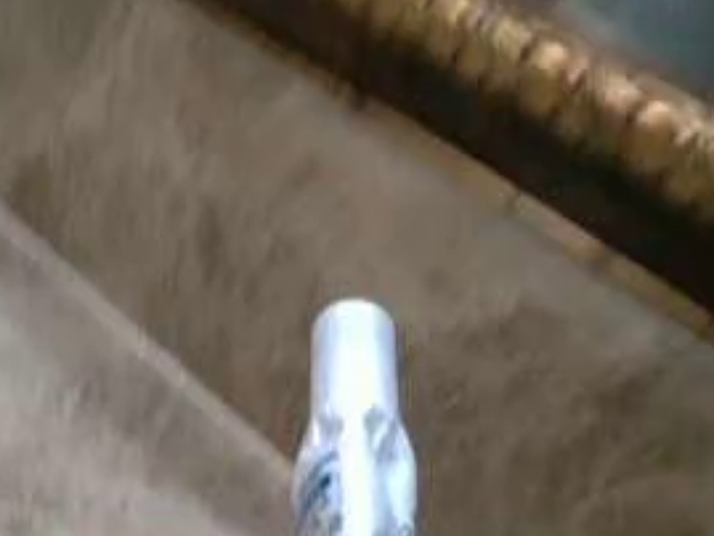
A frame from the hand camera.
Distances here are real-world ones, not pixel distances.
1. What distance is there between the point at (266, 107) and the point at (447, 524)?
15.1 centimeters
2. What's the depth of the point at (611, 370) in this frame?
30.6 centimeters
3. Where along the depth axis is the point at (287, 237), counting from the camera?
37.4 centimeters
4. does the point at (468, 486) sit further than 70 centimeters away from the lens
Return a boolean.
False
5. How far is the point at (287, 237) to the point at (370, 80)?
6.5 centimeters
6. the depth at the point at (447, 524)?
34.8 centimeters
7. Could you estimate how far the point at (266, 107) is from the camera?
37.3 centimeters
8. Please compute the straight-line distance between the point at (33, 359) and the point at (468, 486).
20.3 centimeters
